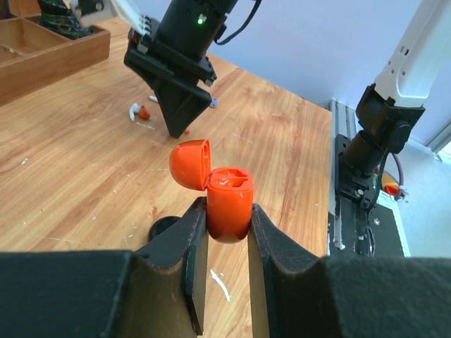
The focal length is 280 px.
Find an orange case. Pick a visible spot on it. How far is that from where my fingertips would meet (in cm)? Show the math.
Where the fingertips would meet: pixel (228, 205), depth ≈ 14.9 cm
Orange case: pixel (229, 186), depth ≈ 11.6 cm
Forward = object depth - fingertip depth = 11.6 - 14.9 = -3.3 cm
Right of the fingertips ≈ 0.1 cm
Down from the fingertips ≈ -1.2 cm
Distance = sqrt(forward^2 + right^2 + down^2) = sqrt((-3.3)^2 + 0.1^2 + (-1.2)^2) = 3.5 cm
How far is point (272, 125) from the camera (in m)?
0.531
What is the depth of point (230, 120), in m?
0.490
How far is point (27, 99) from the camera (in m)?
0.355
